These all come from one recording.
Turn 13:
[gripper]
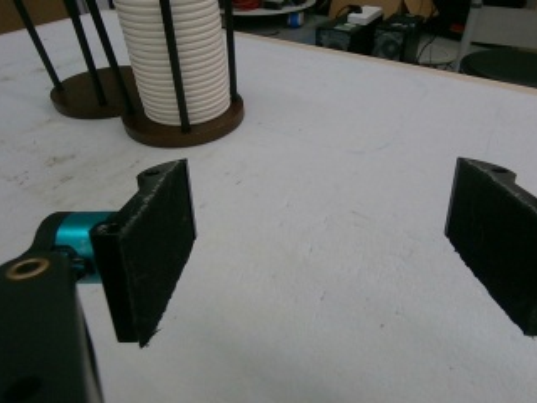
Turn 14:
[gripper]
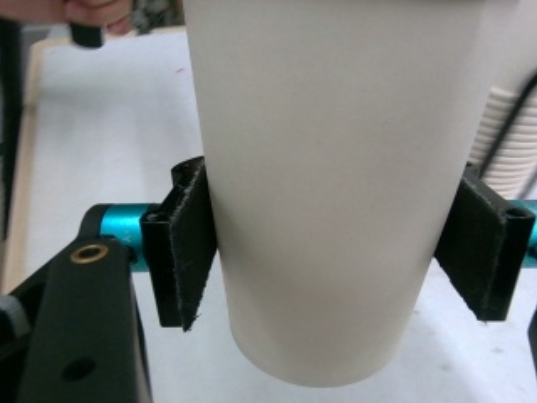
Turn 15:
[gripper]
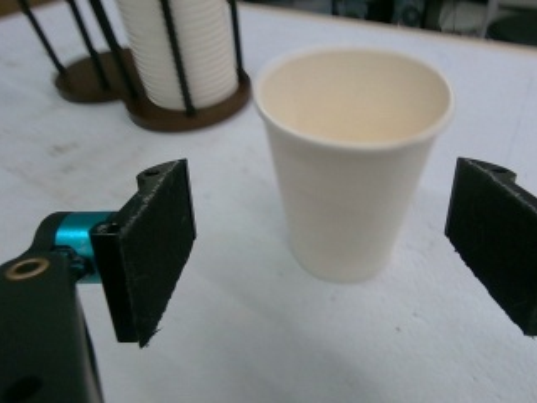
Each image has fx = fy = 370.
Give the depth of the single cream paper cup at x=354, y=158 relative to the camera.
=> ~117 mm
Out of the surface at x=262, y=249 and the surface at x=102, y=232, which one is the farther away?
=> The surface at x=262, y=249
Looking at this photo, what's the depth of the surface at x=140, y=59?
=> ~276 mm
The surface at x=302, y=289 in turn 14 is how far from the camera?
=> ~82 mm
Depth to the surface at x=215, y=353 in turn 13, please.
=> ~167 mm
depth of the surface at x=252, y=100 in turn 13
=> ~368 mm
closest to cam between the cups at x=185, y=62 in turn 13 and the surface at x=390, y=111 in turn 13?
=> The cups at x=185, y=62 in turn 13
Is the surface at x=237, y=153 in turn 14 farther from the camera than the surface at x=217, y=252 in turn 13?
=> Nope
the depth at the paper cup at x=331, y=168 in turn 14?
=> ~63 mm
